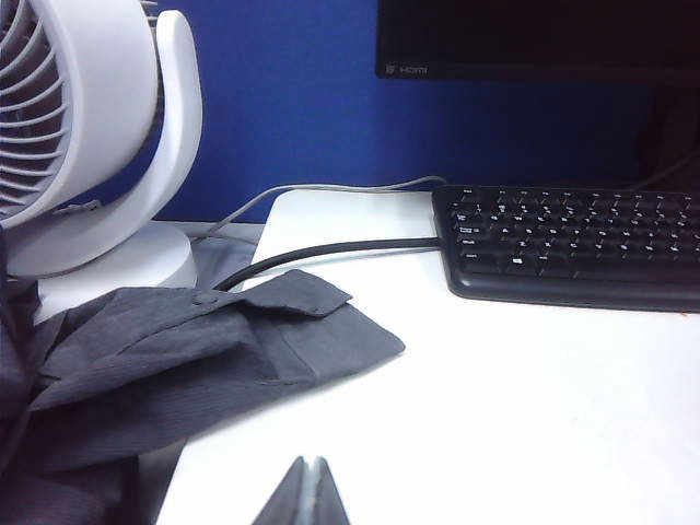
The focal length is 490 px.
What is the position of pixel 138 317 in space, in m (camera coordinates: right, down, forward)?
(-0.108, 0.026, 0.243)

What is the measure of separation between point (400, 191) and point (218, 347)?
0.354 m

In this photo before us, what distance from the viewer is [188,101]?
0.372 metres

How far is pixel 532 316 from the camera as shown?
1.102 ft

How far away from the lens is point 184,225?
1.869ft

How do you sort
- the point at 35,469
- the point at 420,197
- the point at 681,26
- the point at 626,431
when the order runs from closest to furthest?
the point at 35,469 < the point at 626,431 < the point at 681,26 < the point at 420,197

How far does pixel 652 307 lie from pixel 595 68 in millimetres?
187

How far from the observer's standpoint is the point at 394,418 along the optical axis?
0.823ft

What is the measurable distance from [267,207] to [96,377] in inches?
15.35

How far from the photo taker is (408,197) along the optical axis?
20.96 inches

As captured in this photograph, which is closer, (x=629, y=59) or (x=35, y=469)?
(x=35, y=469)

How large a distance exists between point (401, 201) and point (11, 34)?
35.0 centimetres

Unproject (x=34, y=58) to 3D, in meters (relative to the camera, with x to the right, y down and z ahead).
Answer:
(-0.173, -0.109, 0.264)

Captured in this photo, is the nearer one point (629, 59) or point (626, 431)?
point (626, 431)

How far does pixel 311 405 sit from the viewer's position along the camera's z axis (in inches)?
10.10

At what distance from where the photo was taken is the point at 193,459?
225mm

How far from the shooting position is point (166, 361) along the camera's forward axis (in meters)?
0.216

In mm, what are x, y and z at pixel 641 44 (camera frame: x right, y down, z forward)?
(214, -166, 377)

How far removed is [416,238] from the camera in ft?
1.365

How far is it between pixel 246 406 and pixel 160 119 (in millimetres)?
235

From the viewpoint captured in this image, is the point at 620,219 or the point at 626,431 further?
the point at 620,219

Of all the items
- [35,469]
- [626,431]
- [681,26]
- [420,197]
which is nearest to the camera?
[35,469]

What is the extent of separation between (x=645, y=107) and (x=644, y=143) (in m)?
0.063
